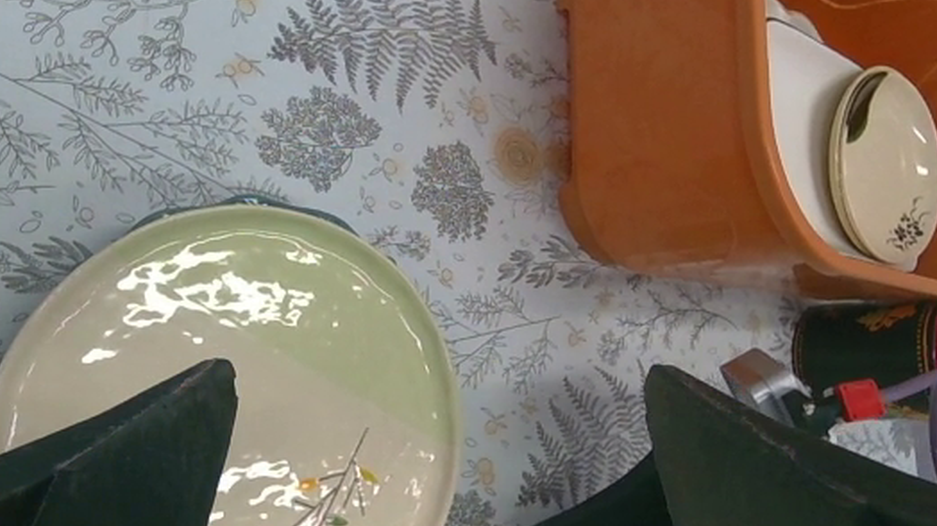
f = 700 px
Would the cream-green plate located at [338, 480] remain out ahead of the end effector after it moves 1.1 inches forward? Yep.
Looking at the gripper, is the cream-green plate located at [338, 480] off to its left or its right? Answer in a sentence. Aligning the TCP with the cream-green plate located at [338, 480] requires a shift to the left.
